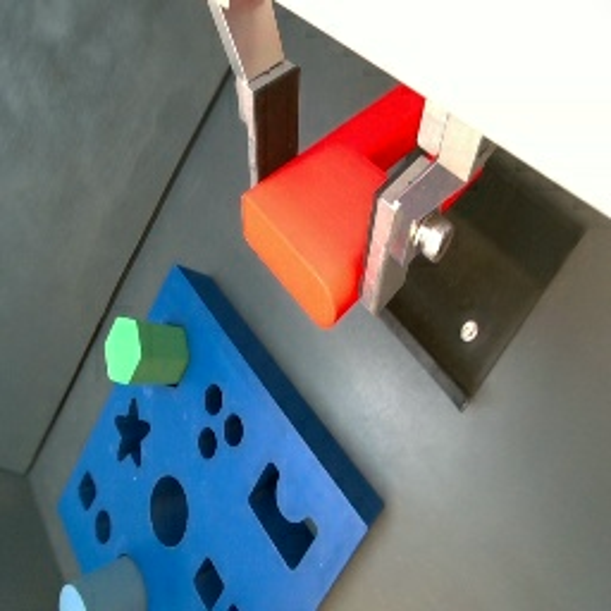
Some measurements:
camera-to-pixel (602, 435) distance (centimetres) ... 23
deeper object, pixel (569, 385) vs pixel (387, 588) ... pixel (387, 588)
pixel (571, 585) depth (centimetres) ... 23
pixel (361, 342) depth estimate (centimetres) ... 30
